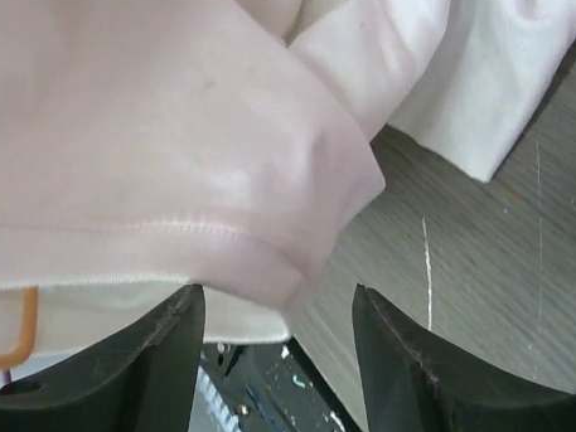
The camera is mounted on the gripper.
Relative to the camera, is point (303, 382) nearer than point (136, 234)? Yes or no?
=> no
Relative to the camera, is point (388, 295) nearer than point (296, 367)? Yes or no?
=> yes
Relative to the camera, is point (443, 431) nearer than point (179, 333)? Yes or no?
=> yes
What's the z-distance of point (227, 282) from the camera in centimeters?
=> around 14.0 cm
